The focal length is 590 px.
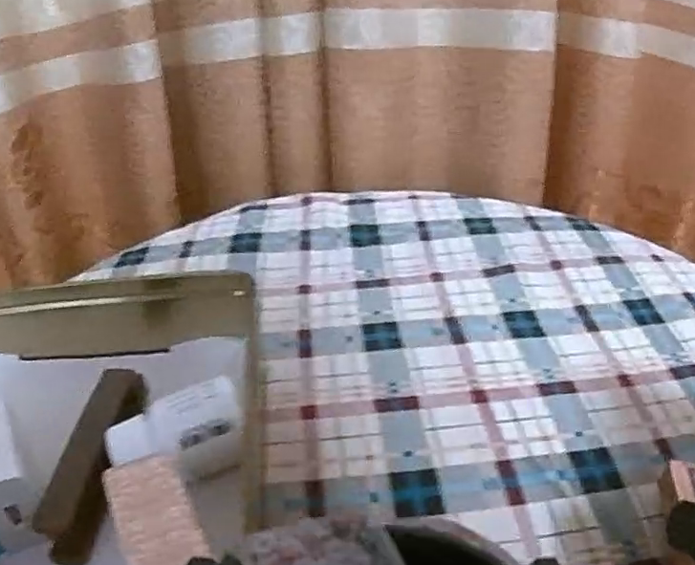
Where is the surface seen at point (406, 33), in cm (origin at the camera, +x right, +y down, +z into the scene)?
(4.5, -20.4, 44.3)

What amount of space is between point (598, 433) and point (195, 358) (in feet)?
0.67

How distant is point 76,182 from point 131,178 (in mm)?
88

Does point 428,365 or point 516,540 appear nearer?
point 516,540

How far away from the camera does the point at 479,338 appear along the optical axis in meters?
0.32

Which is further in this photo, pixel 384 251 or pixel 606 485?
pixel 384 251

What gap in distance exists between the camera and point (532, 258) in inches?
14.92

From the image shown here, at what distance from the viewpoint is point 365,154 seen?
1.589 feet

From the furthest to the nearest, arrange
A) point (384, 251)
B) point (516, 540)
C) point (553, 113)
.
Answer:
1. point (553, 113)
2. point (384, 251)
3. point (516, 540)

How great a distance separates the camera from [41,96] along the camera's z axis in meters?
0.48

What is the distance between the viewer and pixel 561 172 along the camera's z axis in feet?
1.76

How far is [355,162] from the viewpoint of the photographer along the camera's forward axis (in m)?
0.49

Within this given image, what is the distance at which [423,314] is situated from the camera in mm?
337

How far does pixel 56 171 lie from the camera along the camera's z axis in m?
0.52

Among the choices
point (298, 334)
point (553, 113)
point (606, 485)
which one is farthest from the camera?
point (553, 113)

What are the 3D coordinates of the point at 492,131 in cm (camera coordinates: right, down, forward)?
(11.7, -13.0, 46.7)

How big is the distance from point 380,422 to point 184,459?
0.315 feet

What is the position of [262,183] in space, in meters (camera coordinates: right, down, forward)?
(-0.074, -0.090, 0.511)

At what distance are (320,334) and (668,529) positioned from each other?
0.21 metres

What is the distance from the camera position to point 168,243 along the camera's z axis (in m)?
0.41

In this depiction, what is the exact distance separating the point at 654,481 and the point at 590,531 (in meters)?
0.04

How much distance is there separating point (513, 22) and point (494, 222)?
0.16 metres

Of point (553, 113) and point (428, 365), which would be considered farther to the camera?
point (553, 113)
